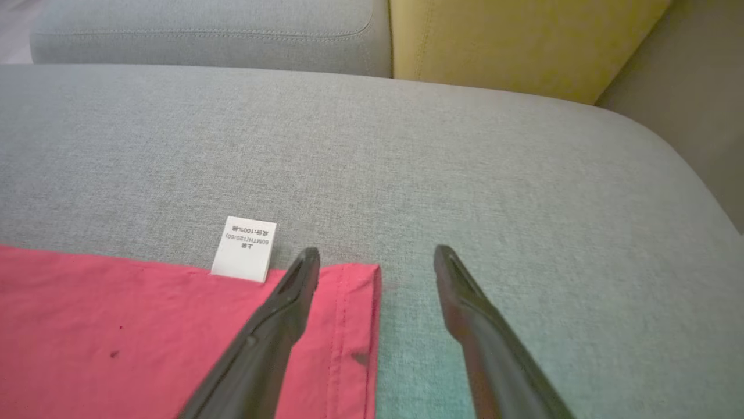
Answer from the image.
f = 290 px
Does the white label stretch wider than 0.01 m?
A) No
B) Yes
B
The garment is how far from the camera?
A) 0.132 m
B) 0.061 m
A
